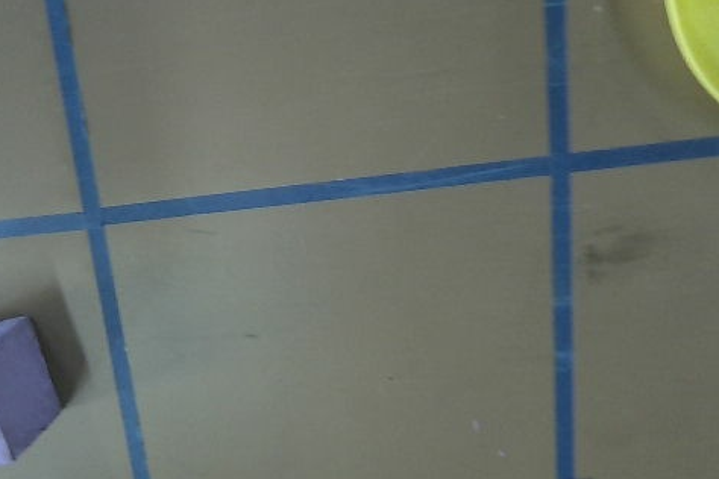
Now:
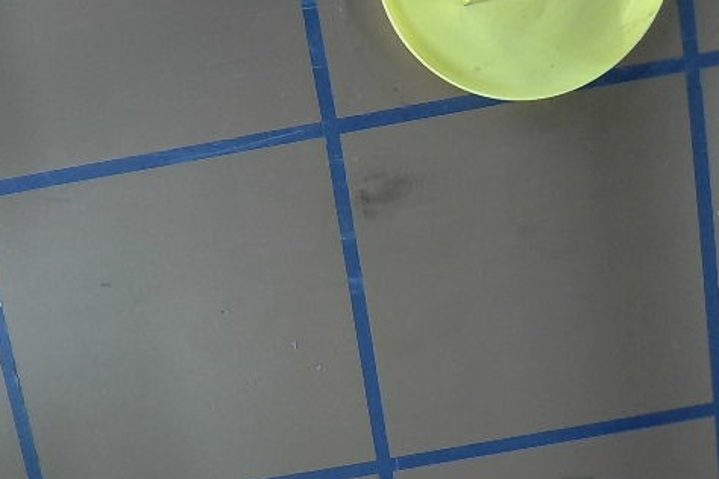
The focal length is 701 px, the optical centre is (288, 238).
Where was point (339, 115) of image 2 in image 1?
[573, 149]
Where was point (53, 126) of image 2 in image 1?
[202, 141]
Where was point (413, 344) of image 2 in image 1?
[627, 437]
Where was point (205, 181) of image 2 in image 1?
[388, 221]
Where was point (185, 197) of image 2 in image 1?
[360, 240]
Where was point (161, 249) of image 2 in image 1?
[324, 299]
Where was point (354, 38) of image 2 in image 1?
[609, 49]
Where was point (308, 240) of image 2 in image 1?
[511, 302]
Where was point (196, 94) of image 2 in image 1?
[388, 111]
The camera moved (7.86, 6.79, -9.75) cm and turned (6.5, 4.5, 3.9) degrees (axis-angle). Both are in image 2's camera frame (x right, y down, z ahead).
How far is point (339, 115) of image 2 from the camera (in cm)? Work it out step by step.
In image 1: (573, 149)
Lens distortion: small
Without the rotation = (573, 149) rotated by (-6.5, -4.5, -3.9) degrees = (505, 214)
Parallax in x = 505 - 339 = 166 px
Pixels from centre = 505 - 288 = 217 px
Depth = (focal length · move right - pixels from centre · move ahead) / parallax = (701 · 7.86 - 217 · (-9.75)) / 166 = (5509.86 - (-2115.75)) / 166 = 7625.61 / 166 = 45.9 cm
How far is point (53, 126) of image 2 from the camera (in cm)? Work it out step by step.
In image 1: (202, 141)
Lens distortion: small
Without the rotation = (202, 141) rotated by (-6.5, -4.5, -3.9) degrees = (143, 228)
Parallax in y = 228 - 126 = 102 px
Pixels from centre = 228 - 238 = -10 px
Depth = (focal length · move down - pixels from centre · move ahead) / parallax = (701 · 6.79 - (-10) · (-9.75)) / 102 = (4759.79 - 97.5) / 102 = 4662.29 / 102 = 45.7 cm
